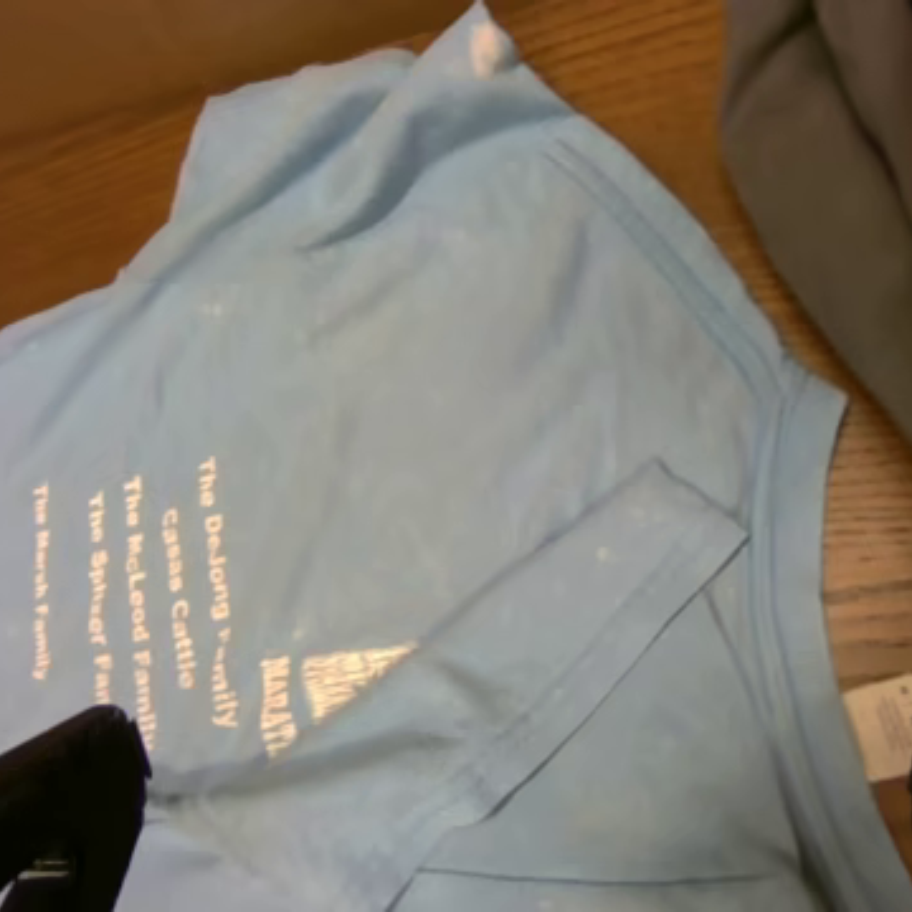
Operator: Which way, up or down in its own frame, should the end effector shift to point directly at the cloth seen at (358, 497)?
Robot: Down
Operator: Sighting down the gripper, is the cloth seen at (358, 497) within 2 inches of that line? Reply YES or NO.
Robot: NO
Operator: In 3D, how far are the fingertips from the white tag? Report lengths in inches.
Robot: 7.4 inches
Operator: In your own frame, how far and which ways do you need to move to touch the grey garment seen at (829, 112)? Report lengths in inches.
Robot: Right: 3.5 inches, then up: 2.4 inches, then forward: 7.6 inches
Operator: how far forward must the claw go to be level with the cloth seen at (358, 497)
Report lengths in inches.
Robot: 8.4 inches
